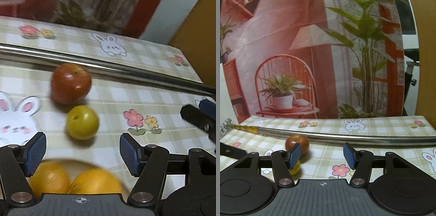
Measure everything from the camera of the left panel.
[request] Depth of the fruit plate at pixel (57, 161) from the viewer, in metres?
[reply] 0.231
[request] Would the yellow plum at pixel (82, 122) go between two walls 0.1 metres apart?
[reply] Yes
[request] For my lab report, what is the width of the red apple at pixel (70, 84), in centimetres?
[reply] 6.1
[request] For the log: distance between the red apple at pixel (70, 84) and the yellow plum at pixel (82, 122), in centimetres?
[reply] 5.9
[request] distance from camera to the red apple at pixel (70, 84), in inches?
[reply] 11.5
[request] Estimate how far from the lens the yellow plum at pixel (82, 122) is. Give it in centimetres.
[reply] 27.2
